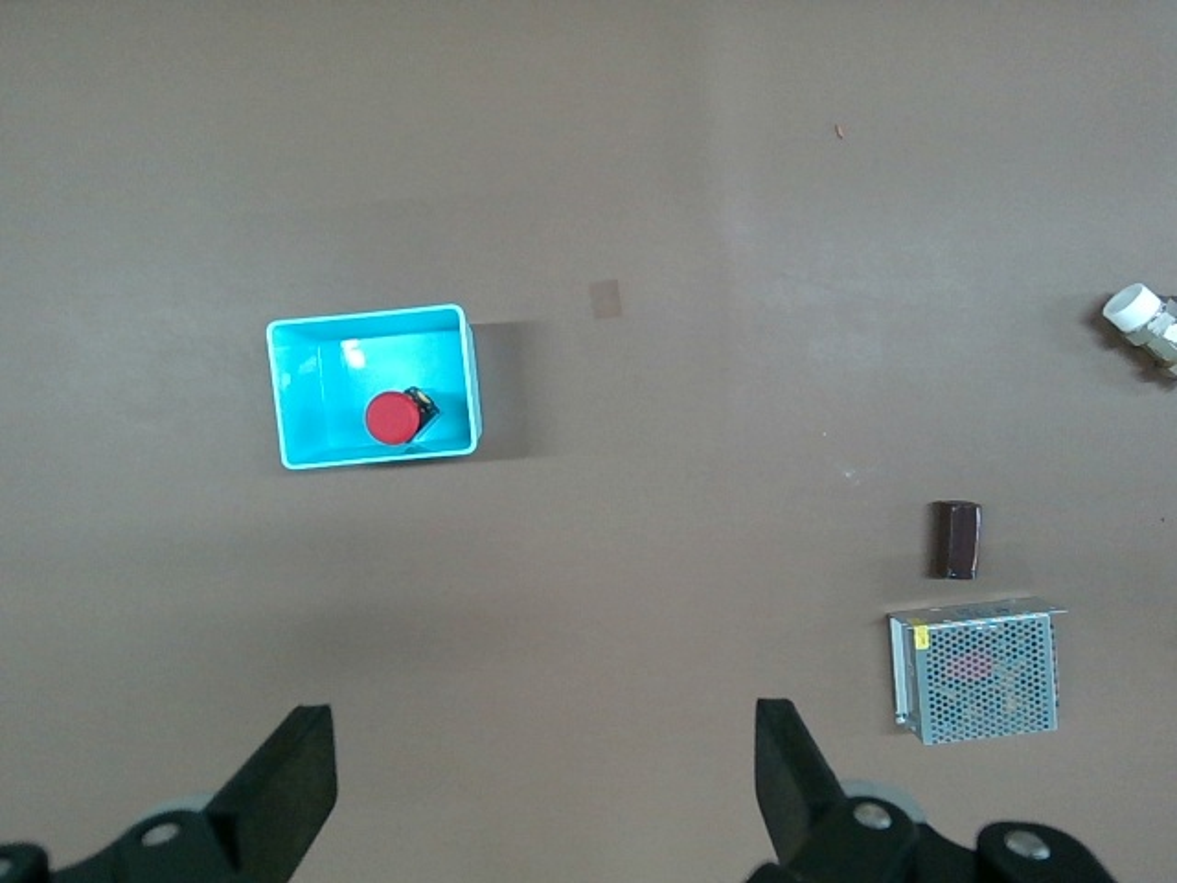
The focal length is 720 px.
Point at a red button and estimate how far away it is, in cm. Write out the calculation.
Location: (394, 414)
Endpoints: (366, 418), (420, 418)
Size in the image = 420 - 366 = 54 px
Actual size ≈ 3.8 cm
Depth = focal length × actual size / size in the image = 720 × 3.8 / 54 = 50.7 cm
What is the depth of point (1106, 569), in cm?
59.2
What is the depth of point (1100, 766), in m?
0.603
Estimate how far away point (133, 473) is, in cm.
59.1
